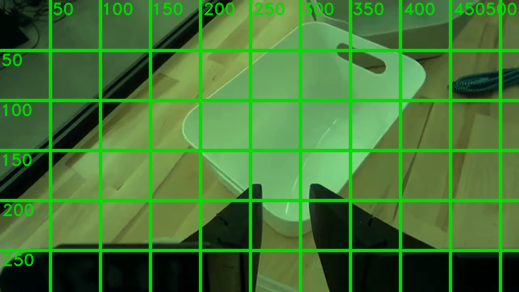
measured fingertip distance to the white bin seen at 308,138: 20.0 centimetres
